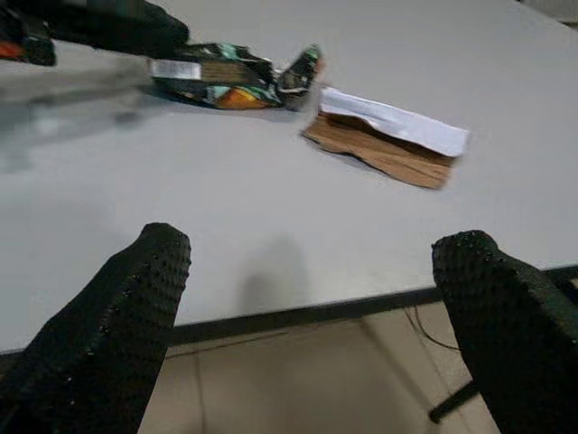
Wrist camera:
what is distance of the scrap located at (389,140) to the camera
0.226 meters
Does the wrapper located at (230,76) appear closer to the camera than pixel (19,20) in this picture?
no
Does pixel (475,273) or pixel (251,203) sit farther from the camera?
pixel (251,203)
